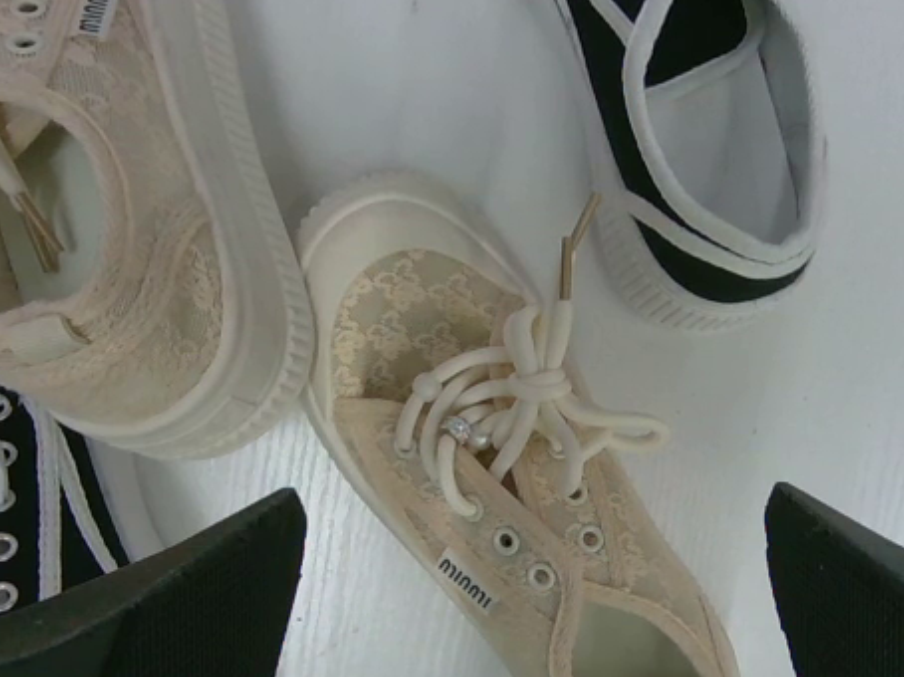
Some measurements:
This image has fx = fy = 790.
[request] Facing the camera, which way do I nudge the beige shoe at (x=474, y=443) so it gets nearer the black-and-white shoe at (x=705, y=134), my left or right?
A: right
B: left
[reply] B
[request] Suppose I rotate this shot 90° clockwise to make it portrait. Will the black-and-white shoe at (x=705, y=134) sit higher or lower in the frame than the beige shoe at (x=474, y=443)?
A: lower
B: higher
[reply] A
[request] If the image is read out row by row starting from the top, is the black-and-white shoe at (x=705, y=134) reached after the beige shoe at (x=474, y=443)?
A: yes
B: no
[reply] B
